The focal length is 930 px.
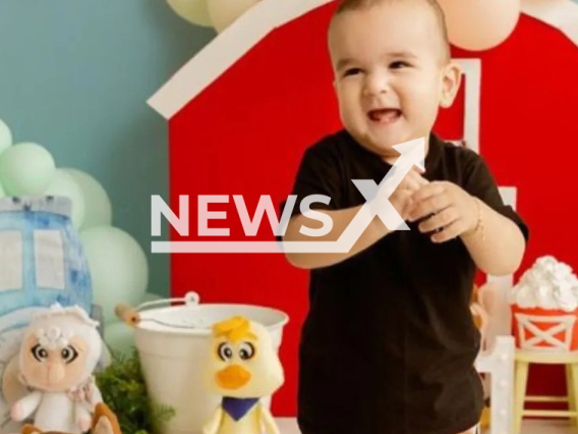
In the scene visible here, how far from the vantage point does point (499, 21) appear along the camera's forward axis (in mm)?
1608

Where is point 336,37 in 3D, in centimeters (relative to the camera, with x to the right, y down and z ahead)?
(4, -17, 88)

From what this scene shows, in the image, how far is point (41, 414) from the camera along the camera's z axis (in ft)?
5.32

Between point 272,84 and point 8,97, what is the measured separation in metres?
0.69

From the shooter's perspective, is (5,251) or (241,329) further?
(5,251)

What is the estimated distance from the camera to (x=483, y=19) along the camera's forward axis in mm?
1600

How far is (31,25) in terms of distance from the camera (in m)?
2.09

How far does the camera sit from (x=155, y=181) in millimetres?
2103

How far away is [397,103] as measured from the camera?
34.4 inches

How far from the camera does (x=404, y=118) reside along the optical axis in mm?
879

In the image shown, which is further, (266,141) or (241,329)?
(266,141)

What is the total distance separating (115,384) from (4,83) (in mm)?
804

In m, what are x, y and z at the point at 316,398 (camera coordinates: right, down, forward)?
(0.03, 0.18, 0.94)

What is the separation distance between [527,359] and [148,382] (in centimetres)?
67

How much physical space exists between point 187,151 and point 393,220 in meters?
1.05

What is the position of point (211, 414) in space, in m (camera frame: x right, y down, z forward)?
(-0.13, 0.34, 1.61)

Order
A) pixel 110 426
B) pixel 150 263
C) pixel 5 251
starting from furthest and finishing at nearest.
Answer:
pixel 150 263 > pixel 5 251 > pixel 110 426

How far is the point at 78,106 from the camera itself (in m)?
2.09

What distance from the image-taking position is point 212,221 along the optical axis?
1828 mm

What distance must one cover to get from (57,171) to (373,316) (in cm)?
118

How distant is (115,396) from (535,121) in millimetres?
927

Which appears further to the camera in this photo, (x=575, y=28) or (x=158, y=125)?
(x=158, y=125)

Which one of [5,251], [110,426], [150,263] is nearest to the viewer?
[110,426]
